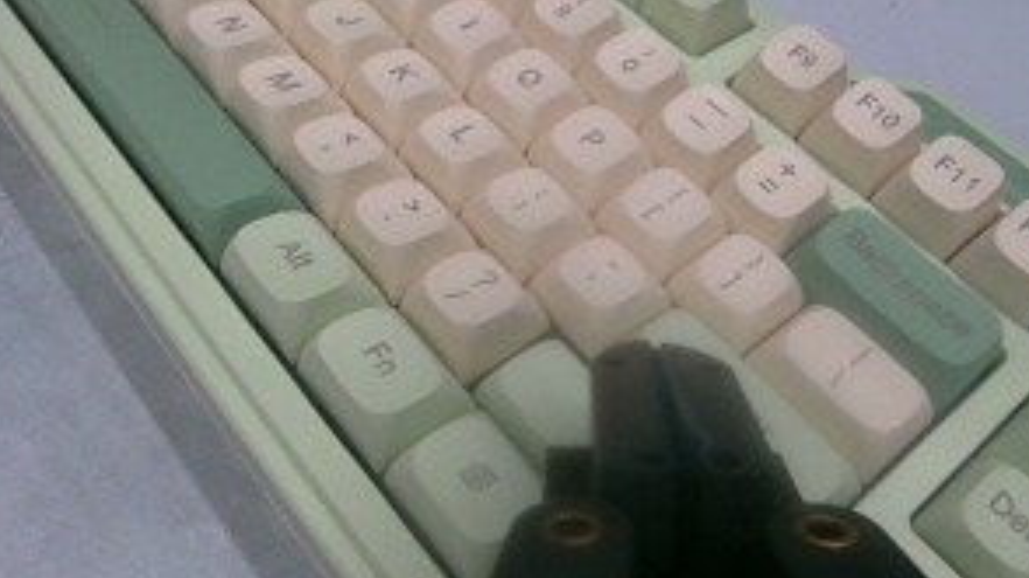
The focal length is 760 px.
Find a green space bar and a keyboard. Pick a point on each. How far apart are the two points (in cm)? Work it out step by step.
Green space bar: pixel (218, 187), depth ≈ 12.3 cm
Keyboard: pixel (425, 176), depth ≈ 13.4 cm
Offset in the image plane ≈ 3.2 cm
Depth offset = 13.4 − 12.3 = 1.1 cm
Total distance = √(offset in the image plane² + depth offset²) = √(3.2² + 1.1²) = 3.4 cm
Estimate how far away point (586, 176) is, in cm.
13.5
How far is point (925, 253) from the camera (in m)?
0.138
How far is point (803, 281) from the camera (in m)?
0.130
